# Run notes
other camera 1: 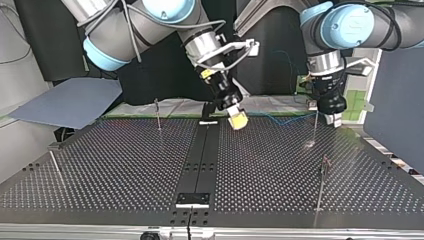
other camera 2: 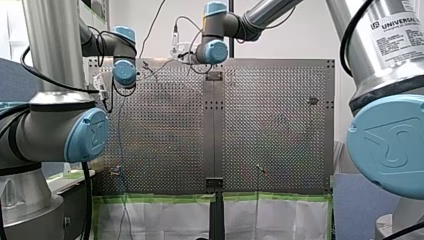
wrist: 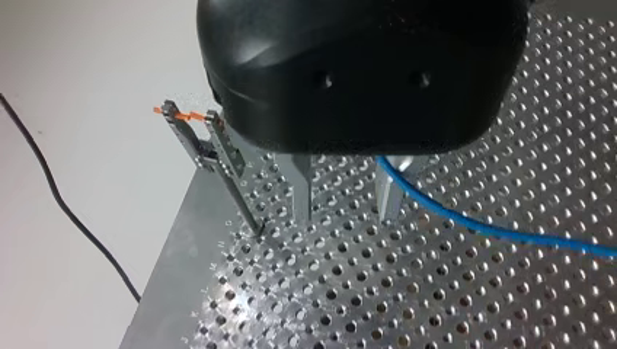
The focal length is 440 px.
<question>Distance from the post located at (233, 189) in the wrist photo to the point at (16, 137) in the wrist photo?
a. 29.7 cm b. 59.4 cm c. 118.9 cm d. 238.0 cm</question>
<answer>a</answer>
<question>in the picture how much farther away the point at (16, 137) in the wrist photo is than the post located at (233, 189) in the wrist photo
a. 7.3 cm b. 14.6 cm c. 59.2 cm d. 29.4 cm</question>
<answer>b</answer>
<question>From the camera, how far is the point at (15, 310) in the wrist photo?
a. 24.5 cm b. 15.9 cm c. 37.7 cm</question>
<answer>c</answer>
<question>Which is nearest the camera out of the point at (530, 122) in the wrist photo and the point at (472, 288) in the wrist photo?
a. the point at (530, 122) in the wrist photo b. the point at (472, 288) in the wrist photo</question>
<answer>b</answer>
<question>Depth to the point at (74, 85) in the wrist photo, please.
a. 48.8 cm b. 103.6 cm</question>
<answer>a</answer>
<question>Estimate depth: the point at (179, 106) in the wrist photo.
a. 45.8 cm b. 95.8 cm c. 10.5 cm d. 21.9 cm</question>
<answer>a</answer>
